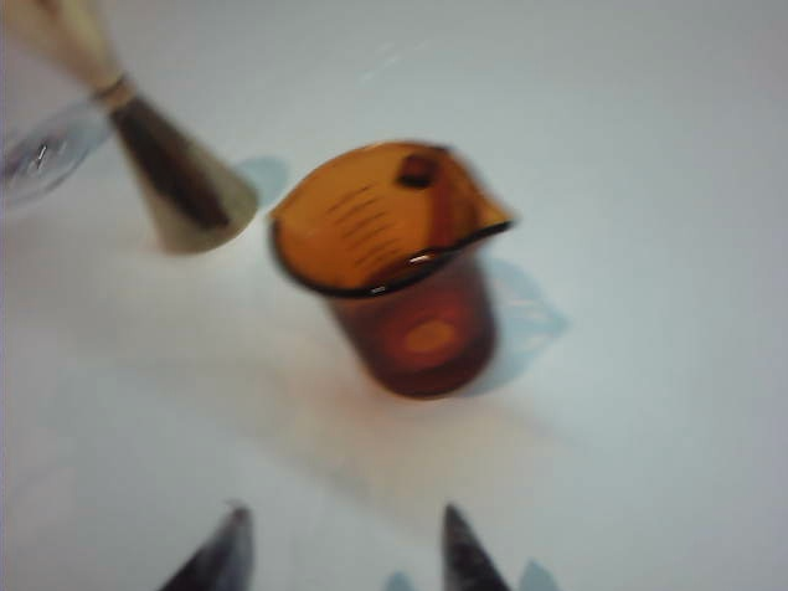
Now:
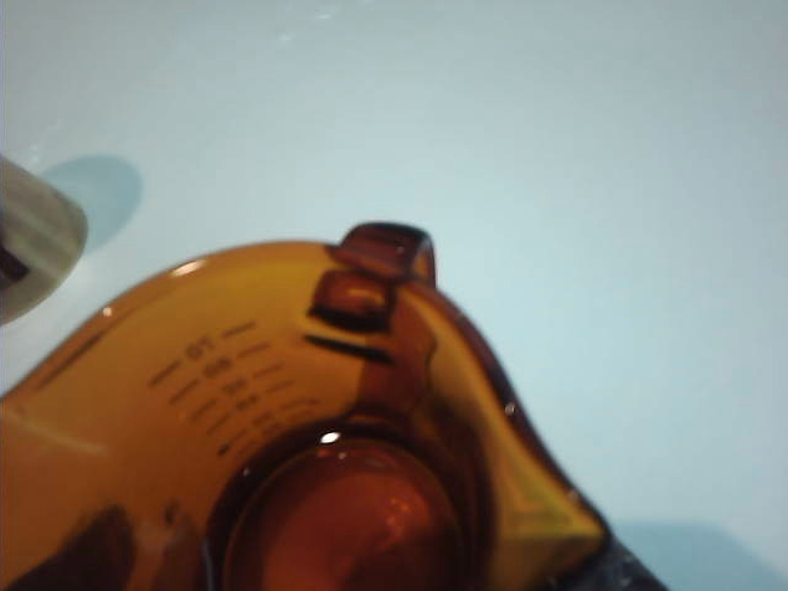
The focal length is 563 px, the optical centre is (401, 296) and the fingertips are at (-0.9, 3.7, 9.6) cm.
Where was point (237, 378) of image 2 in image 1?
[365, 217]
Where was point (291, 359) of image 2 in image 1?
[389, 208]
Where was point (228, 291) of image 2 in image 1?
[363, 170]
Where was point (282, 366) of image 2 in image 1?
[385, 213]
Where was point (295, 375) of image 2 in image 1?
[391, 220]
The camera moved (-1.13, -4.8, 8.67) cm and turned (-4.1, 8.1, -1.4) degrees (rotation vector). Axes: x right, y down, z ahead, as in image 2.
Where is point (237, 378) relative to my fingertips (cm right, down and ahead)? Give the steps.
Same point in image 1: (365, 217)
Lens distortion: small
Without the rotation = (365, 217) rotated by (4.1, -8.1, 1.4) degrees = (285, 172)
Disparity in y = 172 − 378 = -206 px
Pixels from centre = 172 − 296 = -124 px
Depth = (focal length × move down − pixels from centre × move ahead) / disparity = (563 × (-4.8) − (-124) × 8.67) / (-206) = (-2702.4 − (-1075.08)) / (-206) = -1627.32 / (-206) = 7.9 cm
Right of the camera = (x − centre x) × depth / focal length = (237 − 401) × 7.9 / 563 = -2.3 cm
Down from the camera = (y − centre y) × depth / focal length = (378 − 296) × 7.9 / 563 = 1.2 cm
Offset = (right, down, depth) − fingertips = (-2.3, 1.2, 7.9) − (-0.9, 3.7, 9.6) = (-1.4, -2.5, -1.7) cm
Would closing now pinch that exact spot? no
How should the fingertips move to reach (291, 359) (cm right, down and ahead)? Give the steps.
Same point in image 1: (389, 208)
Lens distortion: small
Without the rotation = (389, 208) rotated by (4.1, -8.1, 1.4) degrees = (311, 163)
Disparity in y = 163 − 359 = -196 px
Pixels from centre = 163 − 296 = -133 px
Depth = (focal length × move down − pixels from centre × move ahead) / disparity = (563 × (-4.8) − (-133) × 8.67) / (-196) = (-2702.4 − (-1153.11)) / (-196) = -1549.29 / (-196) = 7.9 cm
Right of the camera = (x − centre x) × depth / focal length = (291 − 401) × 7.9 / 563 = -1.5 cm
Down from the camera = (y − centre y) × depth / focal length = (359 − 296) × 7.9 / 563 = 0.9 cm
Offset = (right, down, depth) − fingertips = (-1.5, 0.9, 7.9) − (-0.9, 3.7, 9.6) = (-0.6, -2.8, -1.7) cm
Would closing now pinch that exact spot? no
